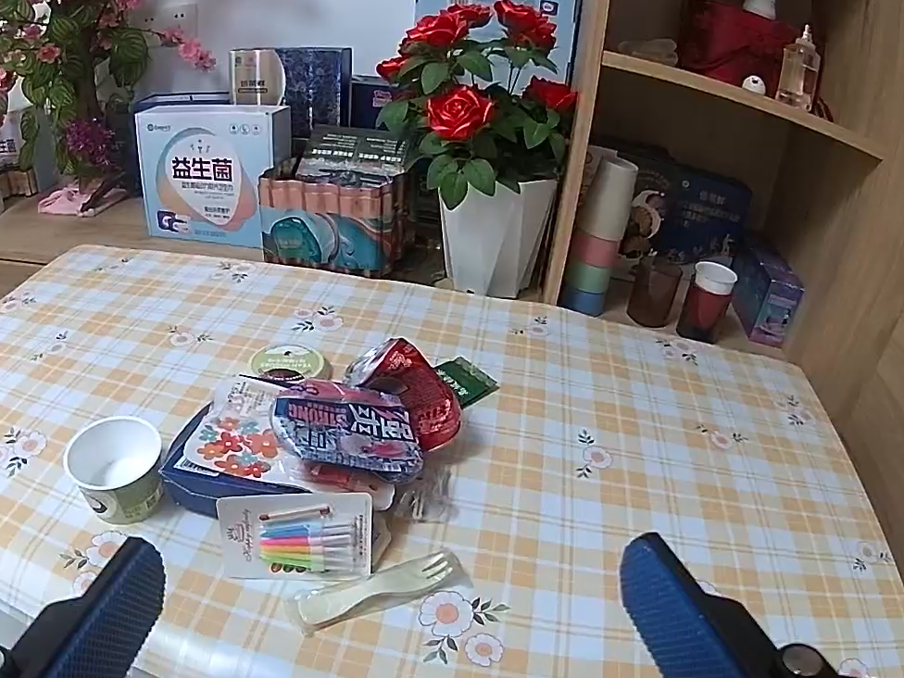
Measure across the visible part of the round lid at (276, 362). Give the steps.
Physical size ≈ 8.4 cm
Edges: (248, 362), (327, 362)
Apparent size = 327 - 248 = 79 px
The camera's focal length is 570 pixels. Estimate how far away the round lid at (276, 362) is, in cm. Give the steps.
Depth = focal length * physical size / apparent size = 570 * 8.4 / 79 = 60.6 cm
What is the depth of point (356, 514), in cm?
40.5
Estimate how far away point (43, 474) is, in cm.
45.9
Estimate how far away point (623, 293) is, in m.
0.878
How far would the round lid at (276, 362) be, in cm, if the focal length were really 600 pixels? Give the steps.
Depth = focal length * physical size / apparent size = 600 * 8.4 / 79 = 63.8 cm
